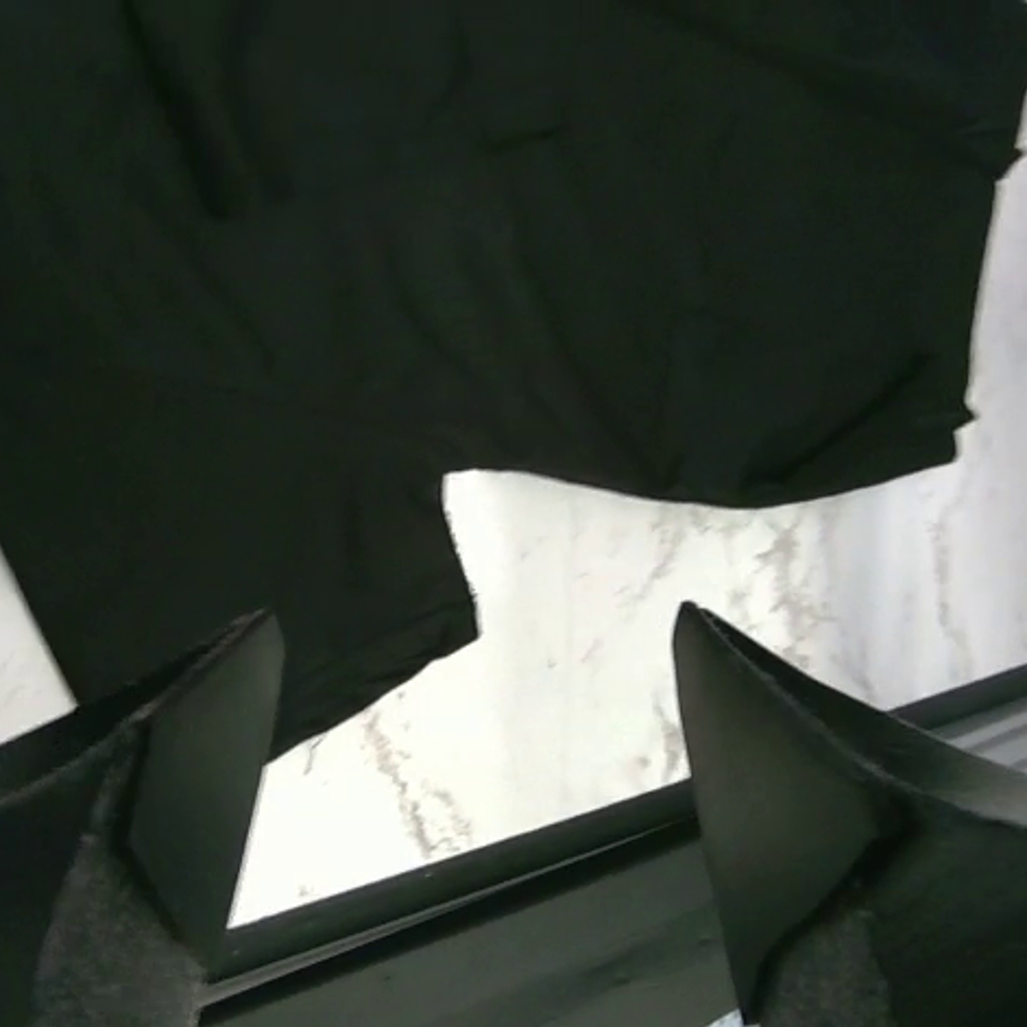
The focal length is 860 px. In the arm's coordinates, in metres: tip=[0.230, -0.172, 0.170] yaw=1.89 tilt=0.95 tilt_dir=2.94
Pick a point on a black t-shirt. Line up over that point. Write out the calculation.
Black t-shirt: pixel (247, 271)
Going straight down, the gripper lands at: (197, 548)
Gap right in the image ~ 0.017 m
Gap up in the image ~ 0.089 m
Image right, in the arm's axes = (cos(yaw), sin(yaw)) = (cos(1.89), sin(1.89)) = (-0.314, 0.949)
Image up, in the arm's axes = (-sin(yaw), cos(yaw)) = (-0.949, -0.314)
Move = gap right * image right + gap up * image up = 0.017 * (-0.314, 0.949) + 0.089 * (-0.949, -0.314) = (-0.090, -0.012) m
Target = tip + move = (0.230, -0.172) + (-0.090, -0.012) = (0.140, -0.184) m
Length of the move = sqrt((-0.090)**2 + (-0.012)**2) = 0.091 m
Lined up to begin with (within 0.02 m)? 0.091 >= 0.02, so no
